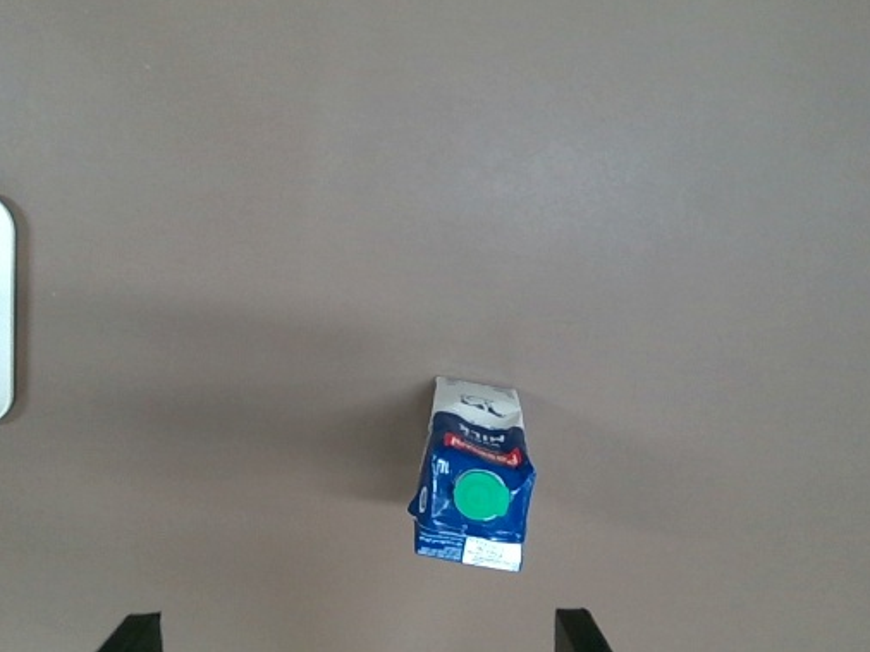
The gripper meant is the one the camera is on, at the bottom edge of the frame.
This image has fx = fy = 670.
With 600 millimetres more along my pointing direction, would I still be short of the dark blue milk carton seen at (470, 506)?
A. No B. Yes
A
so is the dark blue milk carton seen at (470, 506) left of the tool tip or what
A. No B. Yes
A
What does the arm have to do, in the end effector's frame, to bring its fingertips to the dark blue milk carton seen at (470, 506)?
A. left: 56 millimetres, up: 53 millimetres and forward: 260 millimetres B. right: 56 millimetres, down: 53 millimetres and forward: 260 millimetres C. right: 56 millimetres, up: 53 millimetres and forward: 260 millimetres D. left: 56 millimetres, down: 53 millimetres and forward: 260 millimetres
B
